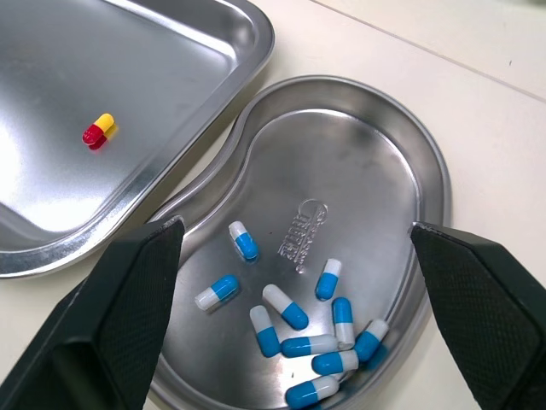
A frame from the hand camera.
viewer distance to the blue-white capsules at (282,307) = 5.7 inches
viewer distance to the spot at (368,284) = 6.0 inches
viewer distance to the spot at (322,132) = 7.6 inches
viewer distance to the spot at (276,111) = 7.5 inches
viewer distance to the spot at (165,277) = 3.3 inches
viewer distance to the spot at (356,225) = 6.7 inches
